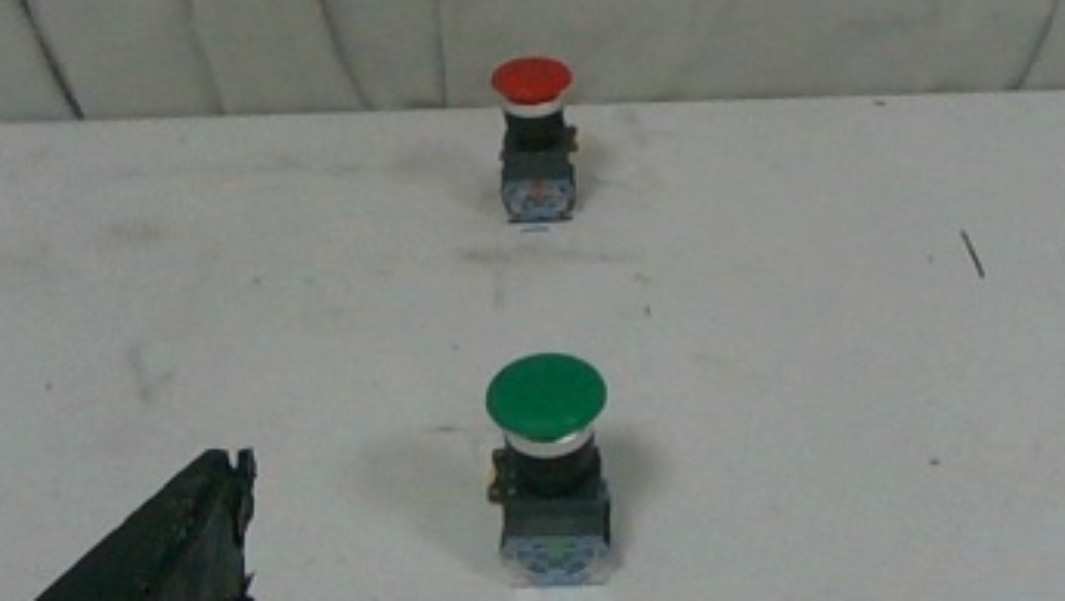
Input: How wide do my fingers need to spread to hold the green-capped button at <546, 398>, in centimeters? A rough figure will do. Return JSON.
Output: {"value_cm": 4}
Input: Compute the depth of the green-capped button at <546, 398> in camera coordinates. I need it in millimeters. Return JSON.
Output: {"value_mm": 386}
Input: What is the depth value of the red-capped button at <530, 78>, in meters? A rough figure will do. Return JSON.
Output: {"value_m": 0.58}
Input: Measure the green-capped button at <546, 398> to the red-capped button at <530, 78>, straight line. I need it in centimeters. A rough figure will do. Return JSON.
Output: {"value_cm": 23}
